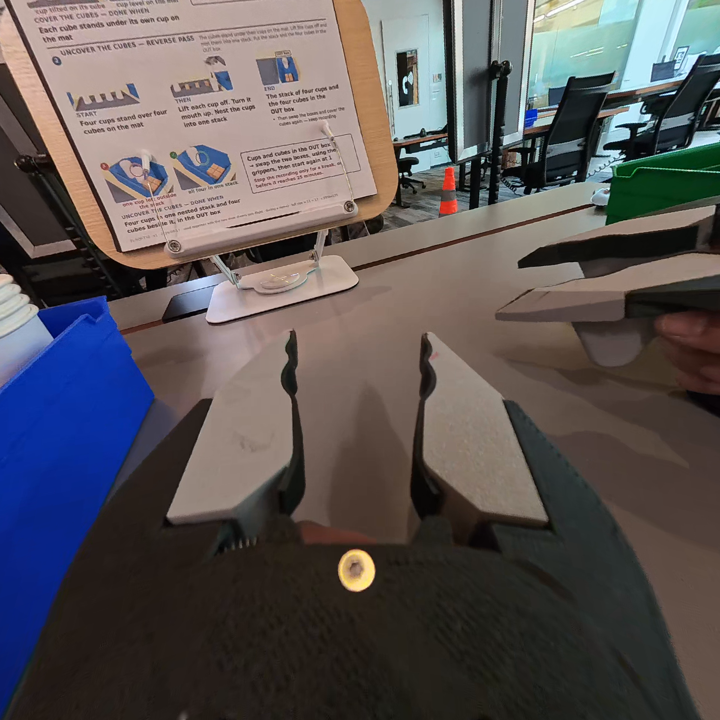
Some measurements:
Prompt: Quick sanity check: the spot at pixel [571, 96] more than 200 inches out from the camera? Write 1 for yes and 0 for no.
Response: 0

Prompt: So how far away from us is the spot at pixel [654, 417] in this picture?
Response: Roughly 0.199 meters.

